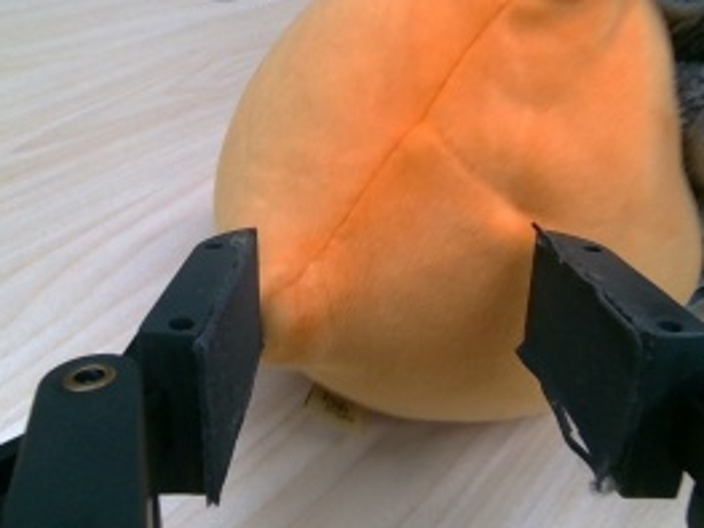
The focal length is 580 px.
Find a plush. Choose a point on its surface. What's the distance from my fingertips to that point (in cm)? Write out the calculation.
Where the fingertips would meet: at (395, 285), depth: about 11.4 cm
Plush: at (456, 113), depth: about 12.2 cm
Forward = object depth - fingertip depth = 12.2 - 11.4 = 0.8 cm
Right of the fingertips: about 1.4 cm
Down from the fingertips: about -3.5 cm
Distance = sqrt(forward^2 + right^2 + down^2) = sqrt(0.8^2 + 1.4^2 + (-3.5)^2) = 3.9 cm
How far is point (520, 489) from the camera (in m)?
0.165
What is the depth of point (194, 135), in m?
0.256
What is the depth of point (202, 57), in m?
0.302
